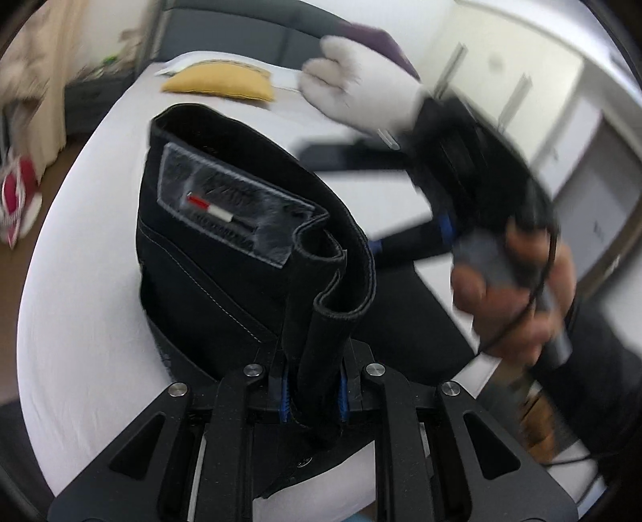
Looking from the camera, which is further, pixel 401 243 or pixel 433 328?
pixel 433 328

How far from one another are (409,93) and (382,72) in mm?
156

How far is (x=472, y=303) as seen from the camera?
0.142 metres

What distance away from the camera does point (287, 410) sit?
0.224ft

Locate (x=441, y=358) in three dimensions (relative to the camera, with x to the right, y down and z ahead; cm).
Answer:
(16.2, 12.1, 27.5)

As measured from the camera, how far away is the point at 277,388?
0.073m

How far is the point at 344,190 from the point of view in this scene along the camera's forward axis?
0.480m

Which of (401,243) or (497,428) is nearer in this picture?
(497,428)

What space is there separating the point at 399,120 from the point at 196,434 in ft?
3.999

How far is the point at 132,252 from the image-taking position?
0.223 m

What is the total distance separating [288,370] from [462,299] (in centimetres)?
13.0

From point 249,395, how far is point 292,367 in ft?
0.064

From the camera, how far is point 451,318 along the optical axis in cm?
33.7

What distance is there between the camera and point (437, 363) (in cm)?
26.9

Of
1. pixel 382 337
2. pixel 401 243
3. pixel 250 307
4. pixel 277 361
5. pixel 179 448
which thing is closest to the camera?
pixel 179 448

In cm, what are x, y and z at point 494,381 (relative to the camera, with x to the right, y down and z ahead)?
(27.1, 17.7, 27.4)

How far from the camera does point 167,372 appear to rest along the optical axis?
0.164 m
